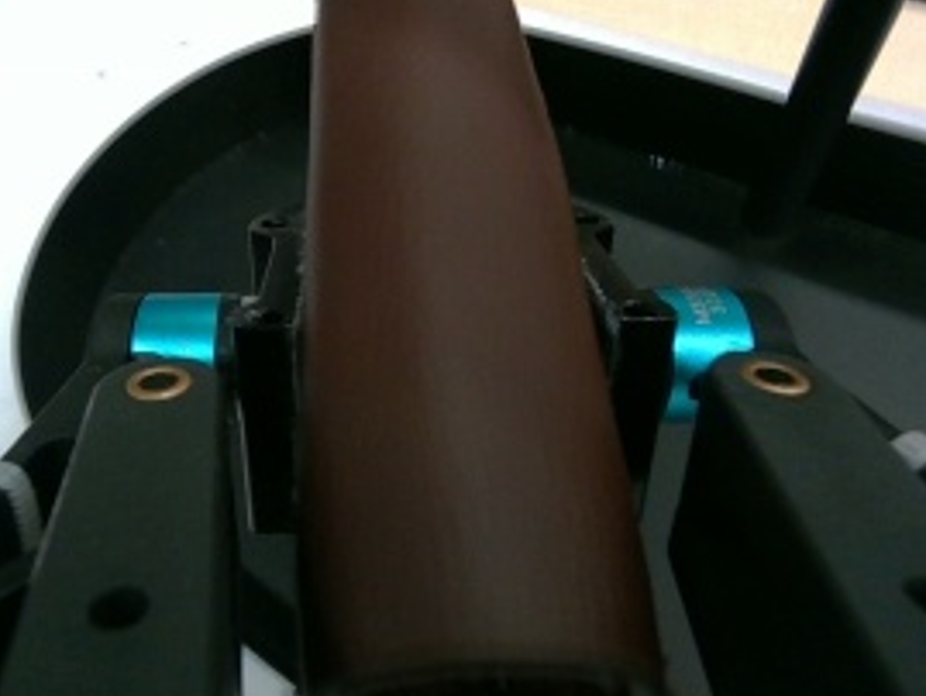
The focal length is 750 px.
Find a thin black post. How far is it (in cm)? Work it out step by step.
Position in the image: (845, 49)
Opposite edges: (811, 43), (870, 71)
Apparent size = √((870 − 811)² + (71 − 43)²) = 65 px
Physical size ≈ 1.1 cm
Depth = focal length × physical size ÷ apparent size = 750 × 1.1 ÷ 65 = 12.7 cm
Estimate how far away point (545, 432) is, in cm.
7.0
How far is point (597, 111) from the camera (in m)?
0.19
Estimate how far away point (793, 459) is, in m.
0.06
